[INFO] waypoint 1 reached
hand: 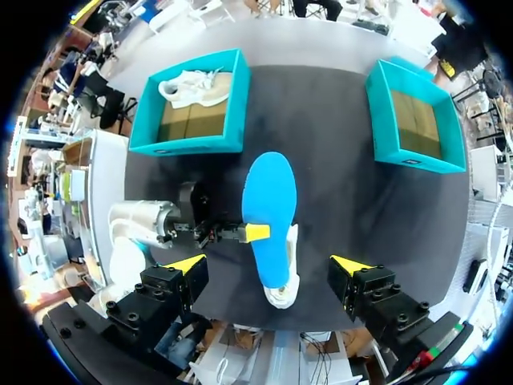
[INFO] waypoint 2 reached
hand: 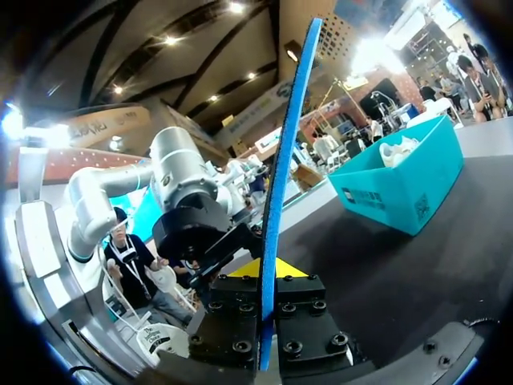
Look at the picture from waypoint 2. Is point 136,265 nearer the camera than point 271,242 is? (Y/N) N
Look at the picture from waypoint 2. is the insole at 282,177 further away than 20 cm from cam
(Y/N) N
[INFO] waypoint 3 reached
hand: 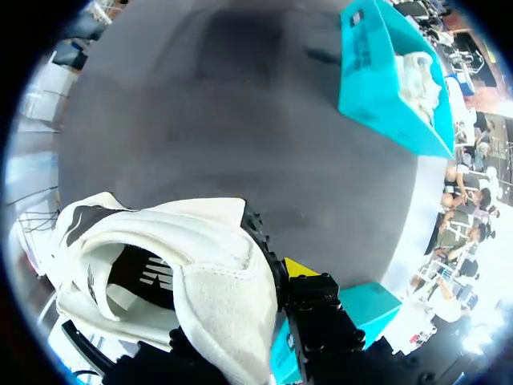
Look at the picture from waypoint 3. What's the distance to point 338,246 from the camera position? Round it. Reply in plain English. Roughly 33 cm.
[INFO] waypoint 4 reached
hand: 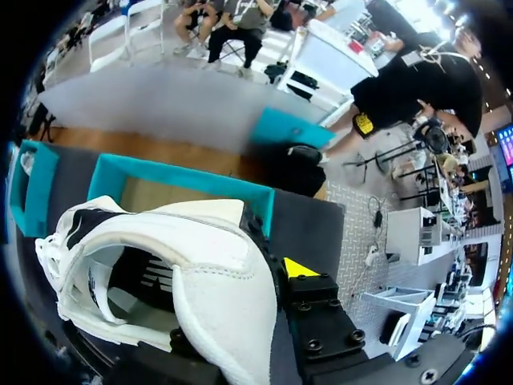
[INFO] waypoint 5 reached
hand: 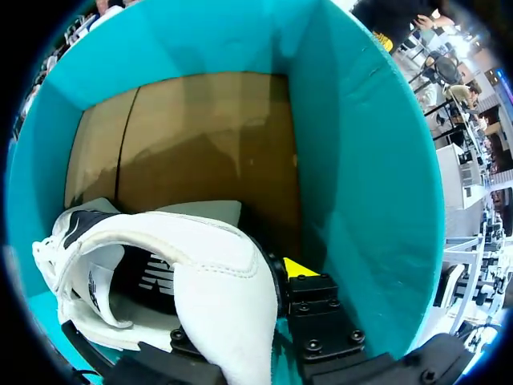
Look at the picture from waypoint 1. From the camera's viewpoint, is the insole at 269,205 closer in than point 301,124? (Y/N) Y
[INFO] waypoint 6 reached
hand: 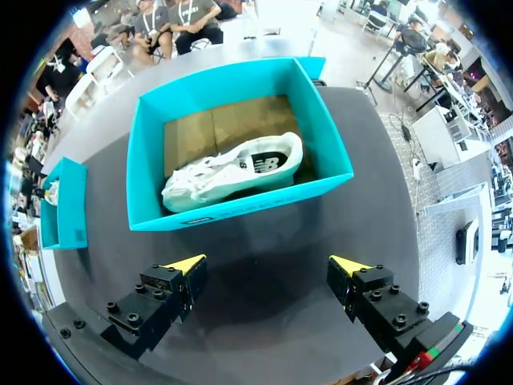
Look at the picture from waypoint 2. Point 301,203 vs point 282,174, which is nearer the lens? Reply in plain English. Point 282,174 is nearer.
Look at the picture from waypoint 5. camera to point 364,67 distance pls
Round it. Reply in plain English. Close to 6 cm.
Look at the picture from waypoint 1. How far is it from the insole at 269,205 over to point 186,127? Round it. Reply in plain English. Estimated: 45 cm.
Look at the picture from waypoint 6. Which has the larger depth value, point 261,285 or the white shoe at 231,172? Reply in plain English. Point 261,285 is more distant.
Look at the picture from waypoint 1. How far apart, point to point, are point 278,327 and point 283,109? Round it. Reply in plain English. Close to 77 cm.
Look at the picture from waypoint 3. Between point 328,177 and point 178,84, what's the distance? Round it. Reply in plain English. Best guess: 31 cm.
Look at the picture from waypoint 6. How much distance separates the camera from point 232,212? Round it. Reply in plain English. 29 cm from the camera.
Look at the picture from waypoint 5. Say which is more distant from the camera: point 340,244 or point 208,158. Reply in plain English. The more distant is point 208,158.
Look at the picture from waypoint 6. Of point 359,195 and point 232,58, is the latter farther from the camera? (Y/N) Y
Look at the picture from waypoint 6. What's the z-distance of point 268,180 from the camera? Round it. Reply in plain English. That's 29 cm.
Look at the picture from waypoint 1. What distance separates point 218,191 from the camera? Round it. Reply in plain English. Looks like 51 cm.
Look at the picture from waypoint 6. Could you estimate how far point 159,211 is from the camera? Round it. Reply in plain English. About 31 cm.
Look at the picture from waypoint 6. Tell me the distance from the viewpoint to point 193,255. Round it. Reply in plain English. It's 34 cm away.
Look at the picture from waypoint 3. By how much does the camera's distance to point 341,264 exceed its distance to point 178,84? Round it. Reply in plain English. That's about 15 cm.
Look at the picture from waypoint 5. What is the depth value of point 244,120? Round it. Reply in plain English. It's about 17 cm away.
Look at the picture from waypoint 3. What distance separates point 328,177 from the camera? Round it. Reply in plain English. Somewhere near 29 cm.
